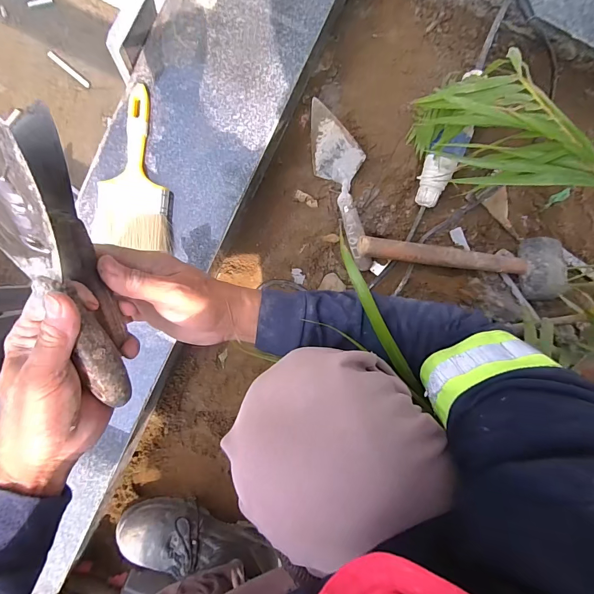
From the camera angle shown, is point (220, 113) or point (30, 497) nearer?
point (30, 497)

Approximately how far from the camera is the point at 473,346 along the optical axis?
291 mm

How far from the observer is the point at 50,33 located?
1.415 meters

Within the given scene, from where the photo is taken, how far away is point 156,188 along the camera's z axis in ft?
1.566

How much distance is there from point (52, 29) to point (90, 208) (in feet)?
5.082

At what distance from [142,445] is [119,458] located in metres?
0.101

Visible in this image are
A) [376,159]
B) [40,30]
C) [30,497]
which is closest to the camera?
[30,497]

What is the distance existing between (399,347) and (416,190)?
1.292 ft

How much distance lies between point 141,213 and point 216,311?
0.271 meters

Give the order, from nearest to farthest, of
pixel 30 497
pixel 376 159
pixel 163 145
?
pixel 30 497 → pixel 163 145 → pixel 376 159

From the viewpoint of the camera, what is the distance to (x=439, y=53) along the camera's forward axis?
60.2 centimetres

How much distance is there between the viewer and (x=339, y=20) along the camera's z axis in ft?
1.950

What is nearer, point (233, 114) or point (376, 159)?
point (233, 114)

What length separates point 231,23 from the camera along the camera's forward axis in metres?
0.491

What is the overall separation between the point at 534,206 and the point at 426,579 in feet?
2.144

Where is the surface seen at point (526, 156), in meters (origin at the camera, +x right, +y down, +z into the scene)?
(0.266, -0.164, 0.424)

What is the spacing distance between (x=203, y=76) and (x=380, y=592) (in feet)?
1.920

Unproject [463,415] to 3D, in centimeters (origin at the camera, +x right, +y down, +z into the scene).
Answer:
(11.4, 8.1, 25.0)

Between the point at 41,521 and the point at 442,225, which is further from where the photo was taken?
the point at 442,225

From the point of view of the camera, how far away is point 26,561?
226 mm

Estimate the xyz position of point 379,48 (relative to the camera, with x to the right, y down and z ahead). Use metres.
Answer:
(0.137, -0.421, 0.601)

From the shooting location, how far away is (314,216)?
0.603m

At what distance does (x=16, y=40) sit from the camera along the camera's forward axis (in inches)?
55.55
